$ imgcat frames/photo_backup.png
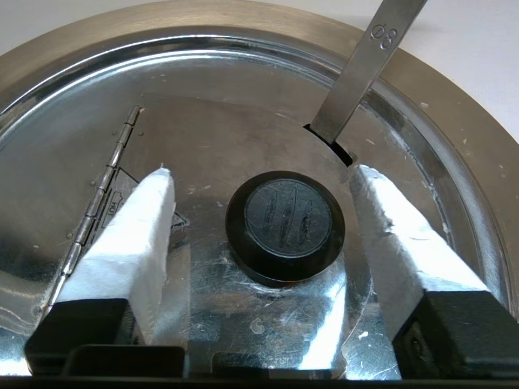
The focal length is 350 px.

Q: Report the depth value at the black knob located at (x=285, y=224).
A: About 0.121 meters.
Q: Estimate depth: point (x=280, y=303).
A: Depth: 0.130 meters.
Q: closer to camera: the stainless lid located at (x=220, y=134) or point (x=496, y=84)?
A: The stainless lid located at (x=220, y=134) is closer.
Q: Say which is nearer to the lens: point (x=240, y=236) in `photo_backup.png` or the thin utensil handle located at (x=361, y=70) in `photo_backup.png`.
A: The nearer one is point (x=240, y=236) in `photo_backup.png`.
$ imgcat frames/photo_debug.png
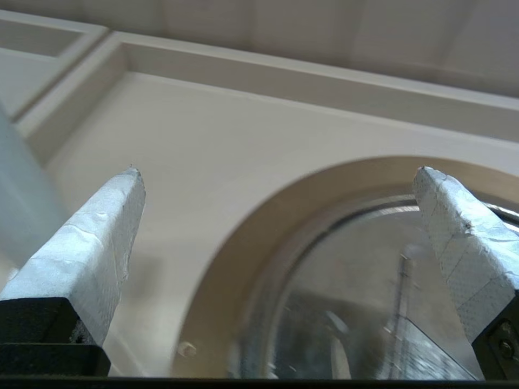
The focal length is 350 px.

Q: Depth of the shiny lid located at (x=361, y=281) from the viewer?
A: Approximately 0.191 meters.
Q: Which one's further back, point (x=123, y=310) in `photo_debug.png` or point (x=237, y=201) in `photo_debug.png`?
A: Looks like point (x=237, y=201) in `photo_debug.png`.
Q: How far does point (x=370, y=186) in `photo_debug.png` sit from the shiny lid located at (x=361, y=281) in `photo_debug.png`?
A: ~0.068 meters
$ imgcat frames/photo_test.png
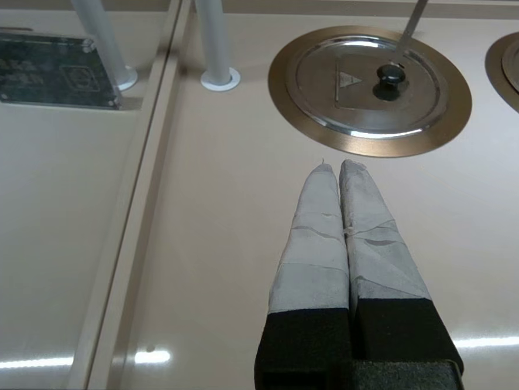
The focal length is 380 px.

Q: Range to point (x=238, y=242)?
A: It's about 0.406 meters away.
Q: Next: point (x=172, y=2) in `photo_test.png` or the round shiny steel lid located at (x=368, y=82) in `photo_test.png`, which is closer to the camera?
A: The round shiny steel lid located at (x=368, y=82) in `photo_test.png` is the nearer one.
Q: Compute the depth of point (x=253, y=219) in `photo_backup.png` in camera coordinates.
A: That's 0.123 meters.
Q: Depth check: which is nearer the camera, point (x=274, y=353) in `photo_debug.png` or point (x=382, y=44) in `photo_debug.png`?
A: The closer one is point (x=274, y=353) in `photo_debug.png`.
